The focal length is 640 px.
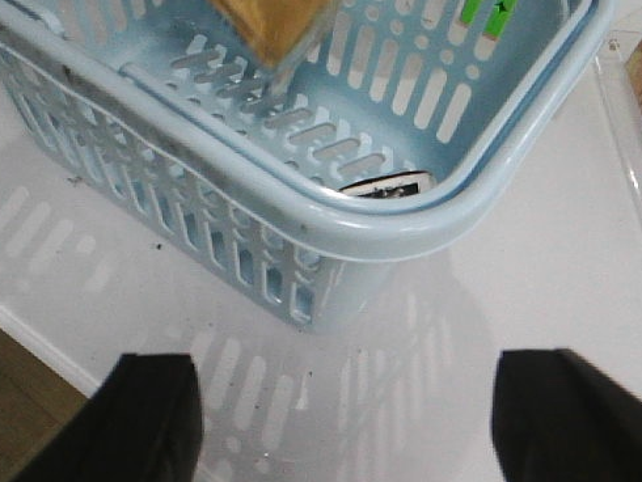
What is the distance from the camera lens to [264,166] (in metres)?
0.229

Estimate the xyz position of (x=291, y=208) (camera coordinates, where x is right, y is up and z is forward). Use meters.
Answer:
(-0.010, 0.011, 0.222)

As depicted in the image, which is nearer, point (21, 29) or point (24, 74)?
point (21, 29)

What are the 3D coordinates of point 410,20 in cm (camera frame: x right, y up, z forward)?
(5.6, 13.7, 39.7)

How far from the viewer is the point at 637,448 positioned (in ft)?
0.264

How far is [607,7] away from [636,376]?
23.4cm

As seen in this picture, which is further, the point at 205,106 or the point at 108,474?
the point at 205,106

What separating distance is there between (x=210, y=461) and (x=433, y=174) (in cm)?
24.1

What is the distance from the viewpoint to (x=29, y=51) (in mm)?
252

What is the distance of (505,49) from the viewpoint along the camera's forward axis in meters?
0.370

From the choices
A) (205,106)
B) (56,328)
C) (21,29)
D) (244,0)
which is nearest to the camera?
(21,29)

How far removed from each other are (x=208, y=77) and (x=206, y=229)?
180 millimetres

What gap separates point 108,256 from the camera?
40.8 centimetres

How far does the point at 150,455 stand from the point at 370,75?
39.3 centimetres

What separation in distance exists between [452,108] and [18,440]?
98.4 centimetres

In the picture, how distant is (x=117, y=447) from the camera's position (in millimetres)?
87

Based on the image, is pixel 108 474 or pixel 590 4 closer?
pixel 108 474

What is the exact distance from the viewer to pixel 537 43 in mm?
340

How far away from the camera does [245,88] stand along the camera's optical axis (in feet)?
1.580

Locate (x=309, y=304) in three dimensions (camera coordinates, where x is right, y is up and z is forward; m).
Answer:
(-0.006, -0.035, 0.359)

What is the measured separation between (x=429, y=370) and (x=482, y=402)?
37mm

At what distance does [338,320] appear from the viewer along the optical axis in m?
0.368

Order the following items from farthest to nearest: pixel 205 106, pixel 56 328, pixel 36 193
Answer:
pixel 205 106, pixel 36 193, pixel 56 328
